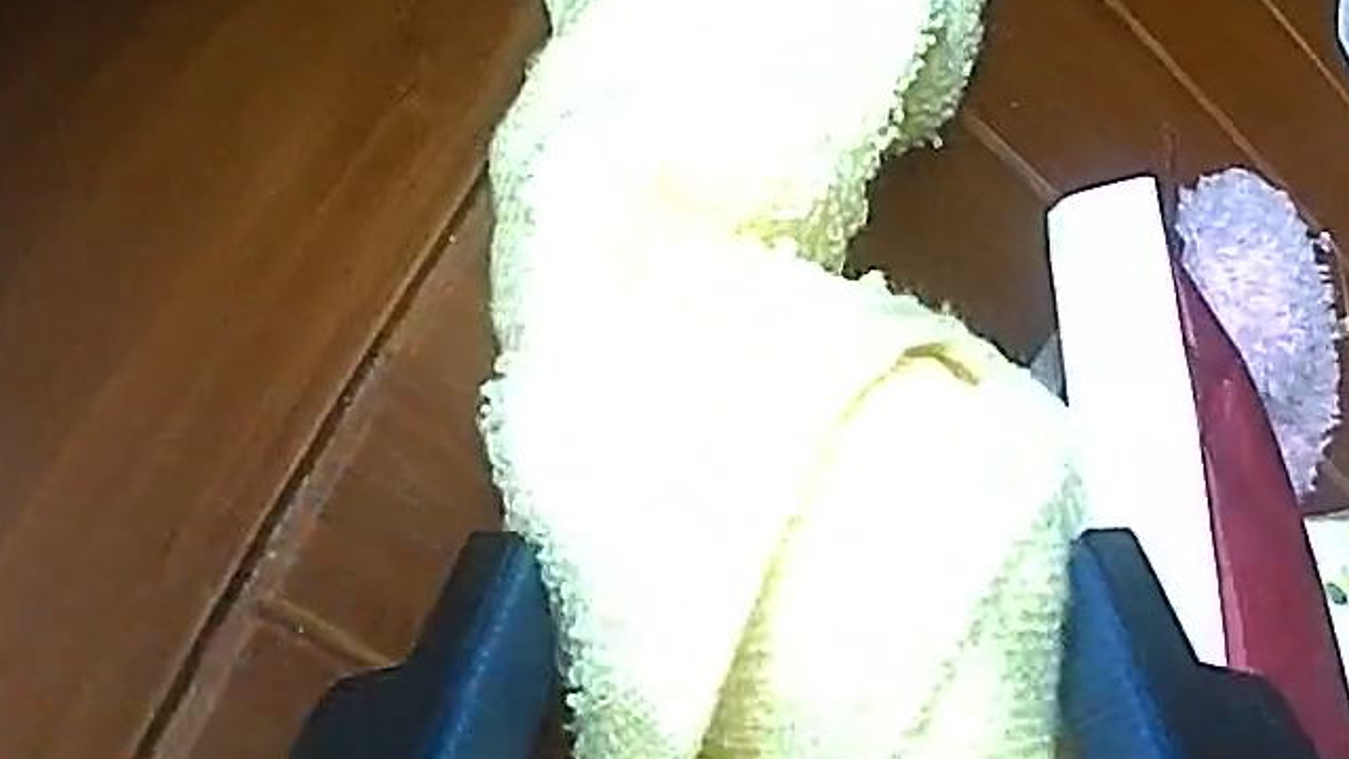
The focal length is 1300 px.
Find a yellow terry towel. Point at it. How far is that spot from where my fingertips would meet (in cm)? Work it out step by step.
Where the fingertips would meet: pixel (795, 564), depth ≈ 13.1 cm
Yellow terry towel: pixel (797, 515), depth ≈ 10.2 cm
Ahead = object depth - fingertip depth = 10.2 - 13.1 = -2.9 cm
Right of the fingertips ≈ 0.0 cm
Down from the fingertips ≈ -1.2 cm
Distance = sqrt(ahead^2 + right^2 + down^2) = sqrt((-2.9)^2 + 0.0^2 + (-1.2)^2) = 3.1 cm
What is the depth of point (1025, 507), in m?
0.105
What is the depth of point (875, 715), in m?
0.095
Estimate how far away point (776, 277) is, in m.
0.117
